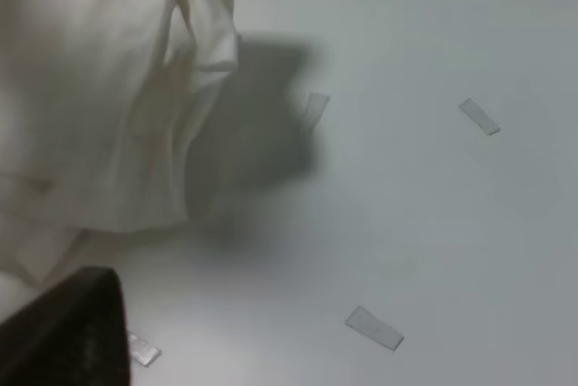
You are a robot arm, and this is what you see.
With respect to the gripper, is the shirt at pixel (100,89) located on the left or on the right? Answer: left
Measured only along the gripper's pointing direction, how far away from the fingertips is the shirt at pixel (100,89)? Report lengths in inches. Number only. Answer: 9.6
